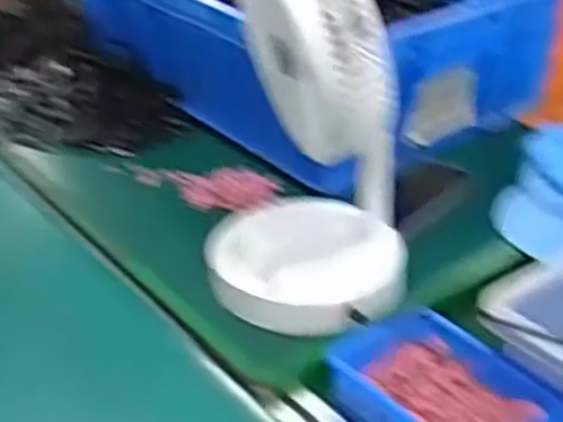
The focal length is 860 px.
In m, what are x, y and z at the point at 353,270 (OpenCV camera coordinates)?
(0.059, 0.049, 0.693)

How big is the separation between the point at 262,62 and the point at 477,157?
11.40 inches

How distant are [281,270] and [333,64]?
191 mm

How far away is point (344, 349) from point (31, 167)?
0.468m

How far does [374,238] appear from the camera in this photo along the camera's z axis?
0.723 m

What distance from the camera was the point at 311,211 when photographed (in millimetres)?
763

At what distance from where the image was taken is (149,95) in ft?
3.300

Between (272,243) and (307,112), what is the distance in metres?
0.148

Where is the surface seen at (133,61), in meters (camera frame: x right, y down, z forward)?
(-0.180, -0.181, 1.068)

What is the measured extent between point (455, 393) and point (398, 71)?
13.24 inches

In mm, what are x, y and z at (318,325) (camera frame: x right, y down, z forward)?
(29, 90, 663)

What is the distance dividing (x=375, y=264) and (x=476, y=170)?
0.677ft

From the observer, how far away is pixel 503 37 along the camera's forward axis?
2.876 ft

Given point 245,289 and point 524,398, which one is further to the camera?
point 245,289

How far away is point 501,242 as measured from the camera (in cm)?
78.7

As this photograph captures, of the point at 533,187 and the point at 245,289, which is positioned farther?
the point at 533,187

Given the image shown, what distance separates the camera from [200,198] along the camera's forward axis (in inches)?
33.88

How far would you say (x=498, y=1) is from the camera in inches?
33.84

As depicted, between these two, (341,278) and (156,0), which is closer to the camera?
(341,278)

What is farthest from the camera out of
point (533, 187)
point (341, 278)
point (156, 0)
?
point (156, 0)

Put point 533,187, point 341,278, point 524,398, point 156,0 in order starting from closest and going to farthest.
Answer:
point 524,398, point 341,278, point 533,187, point 156,0

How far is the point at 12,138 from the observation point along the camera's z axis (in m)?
0.989

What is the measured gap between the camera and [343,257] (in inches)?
27.88
